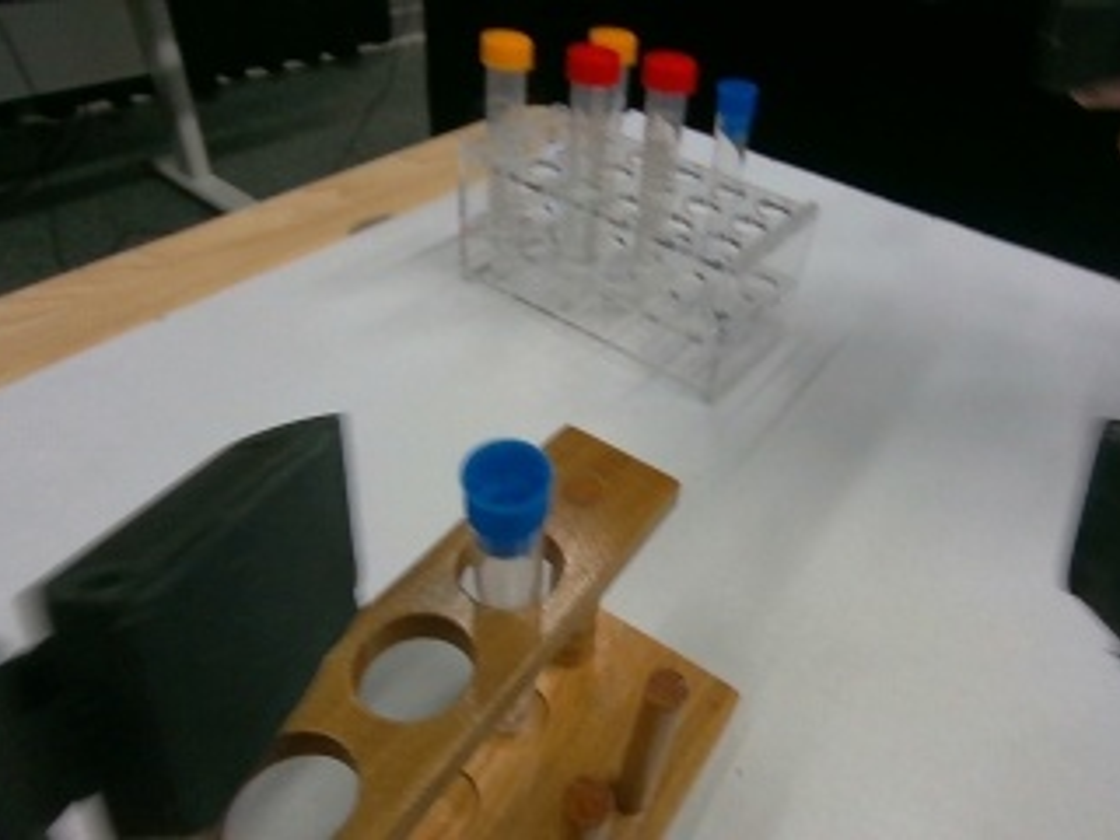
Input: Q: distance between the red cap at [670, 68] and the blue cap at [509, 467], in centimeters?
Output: 23 cm
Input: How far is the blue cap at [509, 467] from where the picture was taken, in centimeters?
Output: 14 cm
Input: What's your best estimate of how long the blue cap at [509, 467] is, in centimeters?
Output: 2 cm
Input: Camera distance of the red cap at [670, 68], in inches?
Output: 12 in
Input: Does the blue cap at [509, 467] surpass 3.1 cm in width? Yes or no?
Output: No
